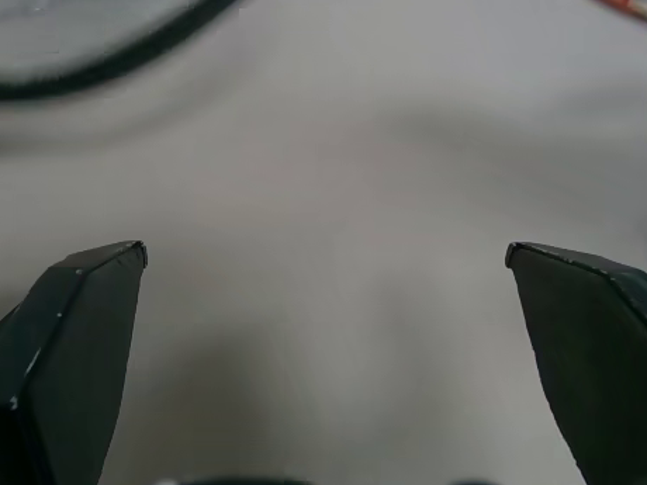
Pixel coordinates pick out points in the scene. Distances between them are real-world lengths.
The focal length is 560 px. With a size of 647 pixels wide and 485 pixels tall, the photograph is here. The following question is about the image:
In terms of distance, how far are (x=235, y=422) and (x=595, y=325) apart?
0.239 feet

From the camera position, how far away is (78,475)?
0.222ft

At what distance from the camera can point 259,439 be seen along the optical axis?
118 millimetres

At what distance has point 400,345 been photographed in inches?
5.61

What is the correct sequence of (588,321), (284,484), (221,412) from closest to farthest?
(284,484)
(588,321)
(221,412)

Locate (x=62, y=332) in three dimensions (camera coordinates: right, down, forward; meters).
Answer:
(-0.031, 0.011, 0.064)

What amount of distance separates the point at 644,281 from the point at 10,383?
80 millimetres

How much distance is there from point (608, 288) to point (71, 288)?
7.2 centimetres

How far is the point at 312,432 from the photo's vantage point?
124 mm

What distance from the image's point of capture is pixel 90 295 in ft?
0.240

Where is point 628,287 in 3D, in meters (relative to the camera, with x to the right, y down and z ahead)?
(0.040, 0.006, 0.076)

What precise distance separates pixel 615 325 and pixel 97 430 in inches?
2.77

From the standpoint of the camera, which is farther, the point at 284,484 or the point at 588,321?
the point at 588,321

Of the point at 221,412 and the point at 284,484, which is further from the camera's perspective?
the point at 221,412

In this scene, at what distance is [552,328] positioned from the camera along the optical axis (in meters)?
0.093

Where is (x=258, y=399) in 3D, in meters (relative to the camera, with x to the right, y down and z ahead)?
(-0.015, 0.035, 0.124)

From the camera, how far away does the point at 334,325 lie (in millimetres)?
143

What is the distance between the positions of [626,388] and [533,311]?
27mm

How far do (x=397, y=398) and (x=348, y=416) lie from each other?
0.043 feet

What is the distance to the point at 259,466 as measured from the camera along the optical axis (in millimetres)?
114

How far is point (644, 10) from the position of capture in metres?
0.407

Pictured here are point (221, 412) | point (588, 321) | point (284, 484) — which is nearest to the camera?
point (284, 484)
